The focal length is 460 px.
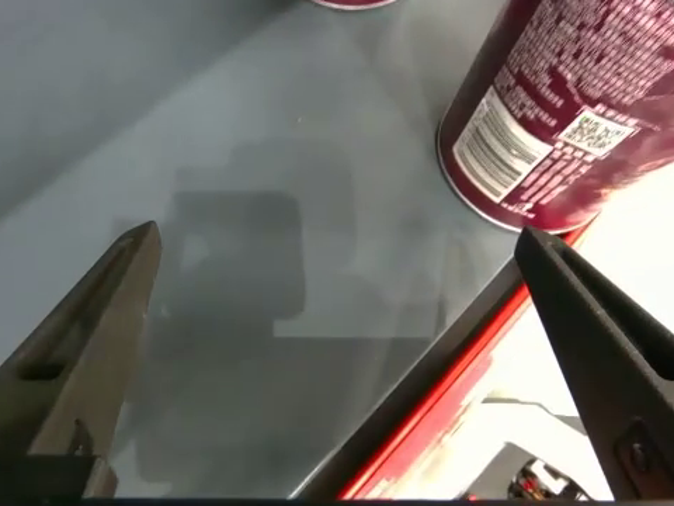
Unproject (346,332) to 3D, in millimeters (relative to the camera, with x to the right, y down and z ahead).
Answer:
(3, 26, 150)

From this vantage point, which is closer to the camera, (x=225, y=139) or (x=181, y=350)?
(x=181, y=350)

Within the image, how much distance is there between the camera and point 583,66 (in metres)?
0.125

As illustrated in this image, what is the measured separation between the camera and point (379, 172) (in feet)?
0.573

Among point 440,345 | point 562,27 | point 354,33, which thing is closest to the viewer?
point 562,27

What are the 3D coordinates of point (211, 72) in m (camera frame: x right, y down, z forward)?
(-0.052, -0.074, 0.188)

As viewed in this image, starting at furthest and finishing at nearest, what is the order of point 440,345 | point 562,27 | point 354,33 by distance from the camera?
point 354,33 → point 440,345 → point 562,27

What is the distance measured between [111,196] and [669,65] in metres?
0.170

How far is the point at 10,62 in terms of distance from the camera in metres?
0.184

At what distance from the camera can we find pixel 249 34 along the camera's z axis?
0.648 feet

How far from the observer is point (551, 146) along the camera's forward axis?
0.473ft

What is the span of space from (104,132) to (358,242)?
10.7 cm

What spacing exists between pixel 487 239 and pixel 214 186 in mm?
100

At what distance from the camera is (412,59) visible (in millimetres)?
196

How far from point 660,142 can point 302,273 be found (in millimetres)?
111

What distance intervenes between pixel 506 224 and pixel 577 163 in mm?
32

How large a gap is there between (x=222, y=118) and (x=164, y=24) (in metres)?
0.058

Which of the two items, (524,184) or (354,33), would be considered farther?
(354,33)

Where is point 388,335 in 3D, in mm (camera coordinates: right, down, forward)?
(17, 27, 151)

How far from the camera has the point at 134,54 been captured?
190 millimetres

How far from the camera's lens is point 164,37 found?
19.4 centimetres

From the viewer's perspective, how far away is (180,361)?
144 mm
